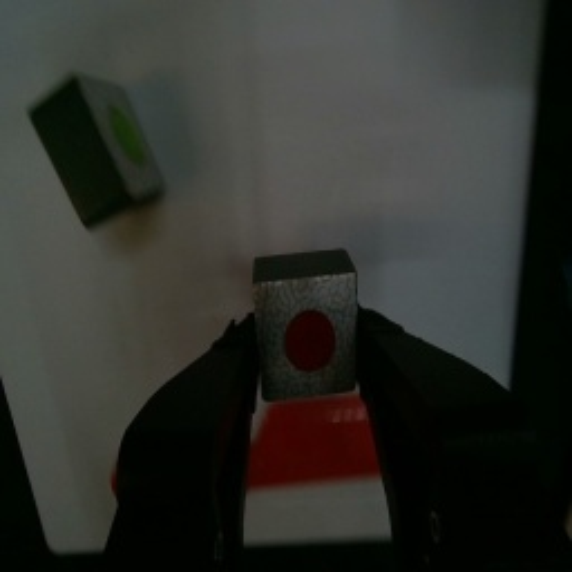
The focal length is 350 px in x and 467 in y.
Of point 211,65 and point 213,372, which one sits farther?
point 211,65

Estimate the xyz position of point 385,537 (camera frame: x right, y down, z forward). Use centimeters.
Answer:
(6.4, 12.4, 22.9)

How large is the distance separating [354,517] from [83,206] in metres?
0.205

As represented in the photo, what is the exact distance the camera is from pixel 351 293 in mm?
114

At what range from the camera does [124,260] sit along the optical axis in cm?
19.4

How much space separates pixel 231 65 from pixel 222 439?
13.8cm

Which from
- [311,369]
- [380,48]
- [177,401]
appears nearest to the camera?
[177,401]

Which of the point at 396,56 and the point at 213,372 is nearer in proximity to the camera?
the point at 213,372

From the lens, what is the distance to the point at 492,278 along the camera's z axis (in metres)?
0.190

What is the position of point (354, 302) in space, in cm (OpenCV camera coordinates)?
(2.2, 0.4, 11.5)

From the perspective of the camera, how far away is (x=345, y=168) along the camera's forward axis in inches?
6.99

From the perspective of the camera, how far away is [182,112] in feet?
0.573

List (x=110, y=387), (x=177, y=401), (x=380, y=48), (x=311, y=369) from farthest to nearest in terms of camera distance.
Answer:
(x=110, y=387)
(x=380, y=48)
(x=311, y=369)
(x=177, y=401)

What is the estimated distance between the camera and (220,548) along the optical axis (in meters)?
0.079

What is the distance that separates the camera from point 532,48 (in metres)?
0.164

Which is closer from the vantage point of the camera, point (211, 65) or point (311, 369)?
point (311, 369)

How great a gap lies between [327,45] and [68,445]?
9.25 inches

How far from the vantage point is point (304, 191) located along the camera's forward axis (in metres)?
0.180

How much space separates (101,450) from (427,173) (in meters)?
0.231

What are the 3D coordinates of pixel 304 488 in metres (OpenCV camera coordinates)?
(0.011, 0.096, 0.222)

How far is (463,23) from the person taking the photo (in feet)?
0.528

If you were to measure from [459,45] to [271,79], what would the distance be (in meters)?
0.089

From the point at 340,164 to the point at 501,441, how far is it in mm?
128
